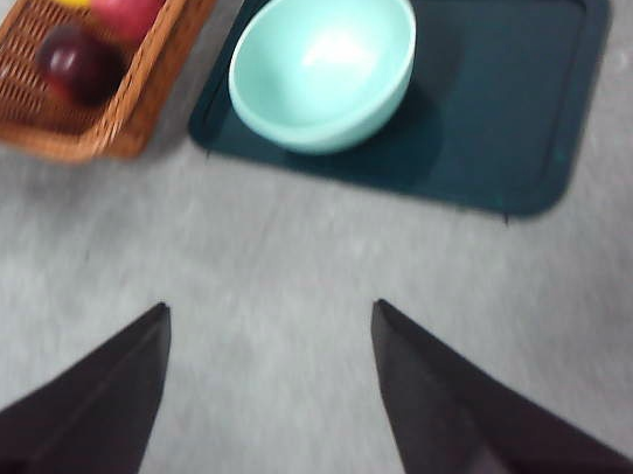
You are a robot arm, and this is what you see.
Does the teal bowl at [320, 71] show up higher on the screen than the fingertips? Yes.
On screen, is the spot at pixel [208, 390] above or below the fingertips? Below.
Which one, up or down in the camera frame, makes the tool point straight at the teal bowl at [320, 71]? Up.
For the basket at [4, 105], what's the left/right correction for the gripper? Left by 0.240 meters.
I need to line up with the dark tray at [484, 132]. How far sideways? Right by 0.131 meters.
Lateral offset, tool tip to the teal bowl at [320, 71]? Right by 0.037 meters.
